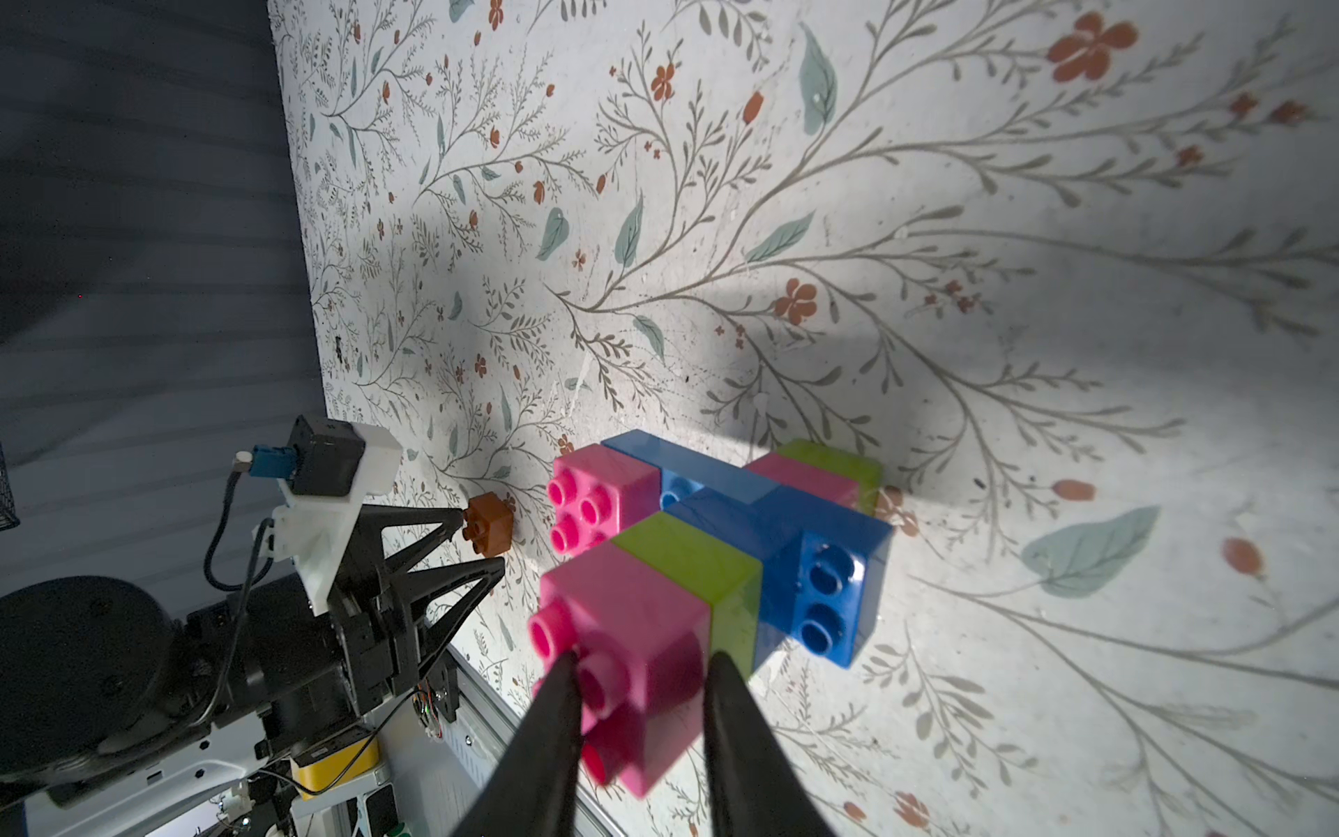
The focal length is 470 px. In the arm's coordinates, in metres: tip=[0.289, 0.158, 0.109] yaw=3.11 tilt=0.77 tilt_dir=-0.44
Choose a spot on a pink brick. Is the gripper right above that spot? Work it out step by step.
Pink brick: at (638, 616)
Going straight down, the gripper lands at: (653, 677)
Error right in the picture ≈ 0.001 m
Error up in the picture ≈ 0.015 m
Picture right, in the arm's axes = (cos(yaw), sin(yaw)) = (cos(3.11), sin(3.11)) = (-1.000, 0.032)
Picture up, in the arm's axes = (-sin(yaw), cos(yaw)) = (-0.032, -1.000)
Move = error right × picture right + error up × picture up = 0.001 × (-1.000, 0.032) + 0.015 × (-0.032, -1.000) = (-0.001, -0.015) m
New position = tip + move = (0.289, 0.158) + (-0.001, -0.015) = (0.288, 0.143) m
Distance to move = √((-0.001)² + (-0.015)²) = 0.015 m
Lined up (within 0.02 m)? 0.015 < 0.02, so yes
